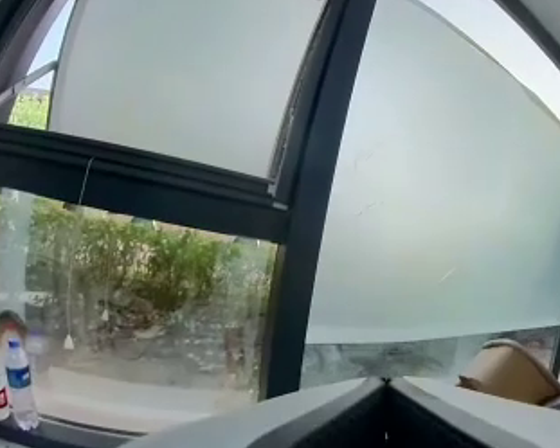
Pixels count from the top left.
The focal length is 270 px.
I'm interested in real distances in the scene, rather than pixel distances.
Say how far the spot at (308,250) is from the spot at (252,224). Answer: Just about 136mm.
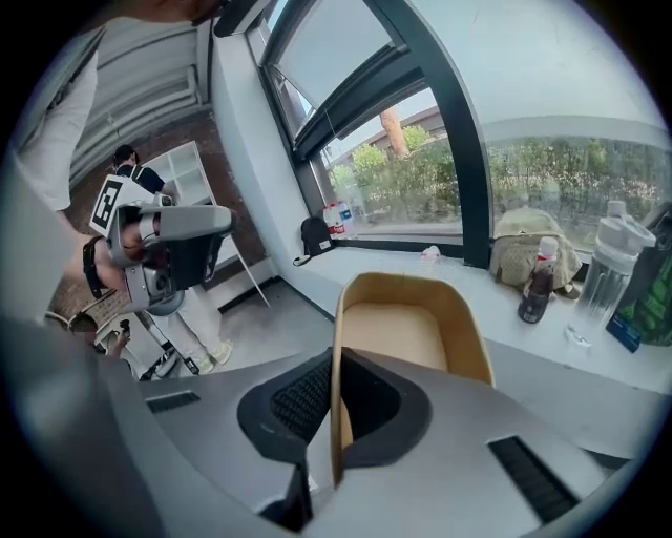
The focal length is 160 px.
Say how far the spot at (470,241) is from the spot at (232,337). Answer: Just about 1669mm.
